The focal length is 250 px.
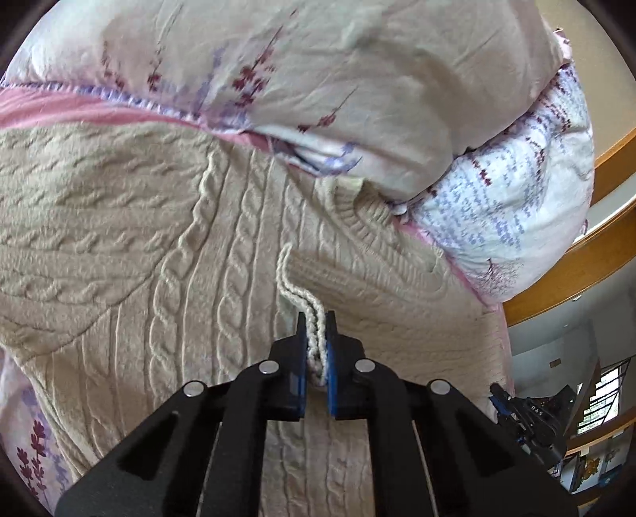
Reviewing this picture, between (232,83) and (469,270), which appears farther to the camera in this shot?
(469,270)

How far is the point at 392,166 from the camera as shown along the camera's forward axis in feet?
0.604

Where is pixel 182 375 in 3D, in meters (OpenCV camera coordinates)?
(-0.055, 0.047, 0.081)

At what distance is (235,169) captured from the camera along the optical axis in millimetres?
139

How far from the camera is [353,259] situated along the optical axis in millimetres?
178

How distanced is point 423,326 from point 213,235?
0.198 metres

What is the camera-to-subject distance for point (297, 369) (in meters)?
0.079

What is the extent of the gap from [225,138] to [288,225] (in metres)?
0.077

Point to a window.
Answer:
(600,410)

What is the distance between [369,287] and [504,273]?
0.288 meters

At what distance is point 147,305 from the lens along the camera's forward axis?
0.084 metres

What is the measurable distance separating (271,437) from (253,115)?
0.618ft

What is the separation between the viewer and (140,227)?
0.093 m

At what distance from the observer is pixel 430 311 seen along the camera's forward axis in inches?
9.14

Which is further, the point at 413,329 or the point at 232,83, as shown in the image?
the point at 413,329

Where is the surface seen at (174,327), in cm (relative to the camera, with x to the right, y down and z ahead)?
(-6.0, 2.9, 8.8)

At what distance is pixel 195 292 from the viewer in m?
0.100

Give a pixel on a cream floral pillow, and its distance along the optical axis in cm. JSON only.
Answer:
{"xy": [318, 80], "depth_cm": 11.3}

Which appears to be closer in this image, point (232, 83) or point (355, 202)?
point (232, 83)
